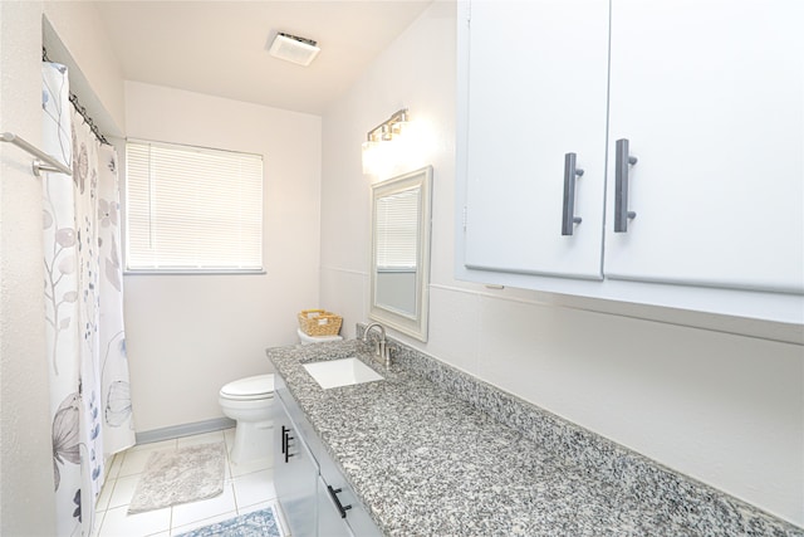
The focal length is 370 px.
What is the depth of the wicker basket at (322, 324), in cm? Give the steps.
Edge pixels: (298, 321), (342, 321)
Real span ≈ 30.6 cm
Span in the image = 342 - 298 = 44 px
Distance = focal length · real span / span in the image = 370 · 30.6 / 44 = 257.3 cm
